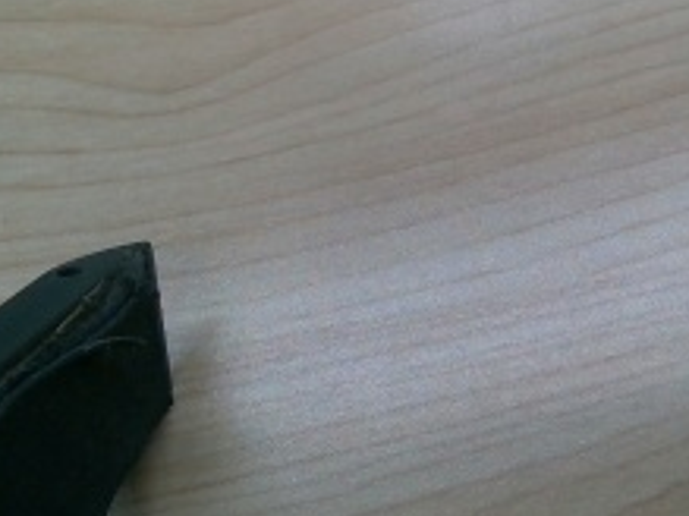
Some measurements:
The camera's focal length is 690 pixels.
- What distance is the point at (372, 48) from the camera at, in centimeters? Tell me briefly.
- Relative to the camera, the point at (372, 48) sits at a depth of 12.2 centimeters.
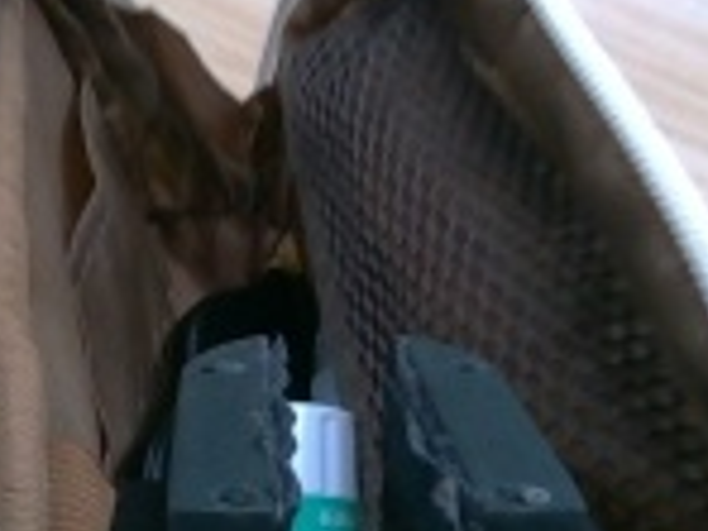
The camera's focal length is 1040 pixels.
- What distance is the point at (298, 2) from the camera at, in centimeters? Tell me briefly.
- Relative to the camera, the point at (298, 2) sits at a depth of 20.0 centimeters.
